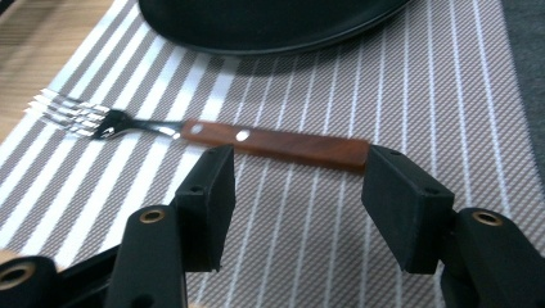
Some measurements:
What's the depth to the fork at x=276, y=141 (millimetres)?

137 mm

How far from the camera would you say the surface at x=62, y=163 is (millimetres)?

169 mm

how far away is the surface at x=397, y=257 from the camera in this shot
Report lengths in millimetres.

78 mm

For this image, determine the depth of the surface at x=45, y=27. Report lengths in millimetres.

262 mm

Which sits closer to the camera, the surface at x=409, y=148 or the surface at x=43, y=189, in this frame?

the surface at x=409, y=148

What's the distance to the surface at x=419, y=229 from the camera position (millimetres)?

70 mm

What's the camera depth reading for the surface at x=253, y=132 (millimetres)?

142 mm

